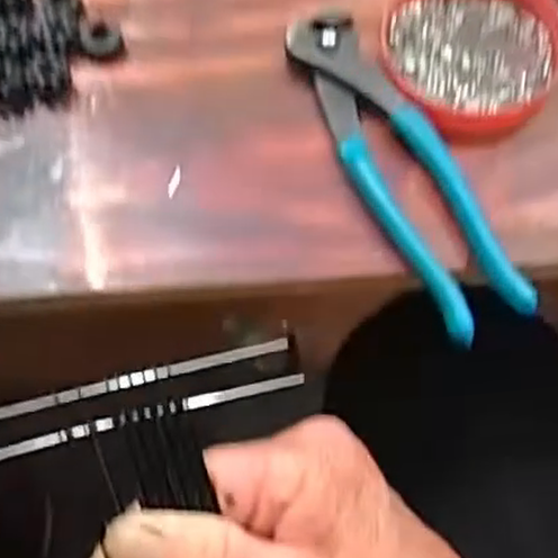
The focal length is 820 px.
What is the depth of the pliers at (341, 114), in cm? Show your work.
Opposite edges: (288, 29), (475, 328)
Actual span parallel to the image plane ≈ 14.8 cm
Span in the image = √((475 - 288)² + (328 - 29)²) = 353 px
Distance from the camera = focal length · actual span / span in the image = 820 · 14.8 / 353 = 34.4 cm
